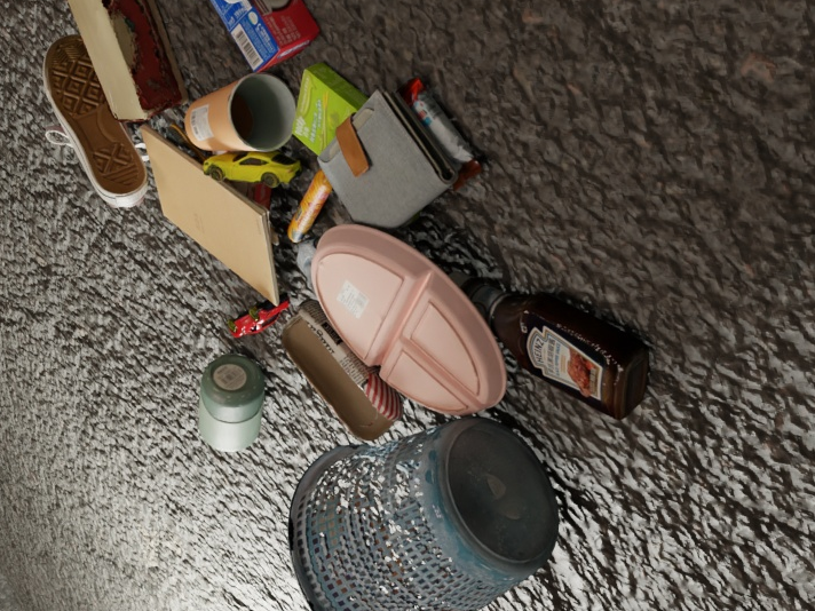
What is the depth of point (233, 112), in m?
1.04
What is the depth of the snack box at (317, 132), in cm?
98.3
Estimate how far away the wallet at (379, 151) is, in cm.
93.0
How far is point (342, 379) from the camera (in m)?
1.09
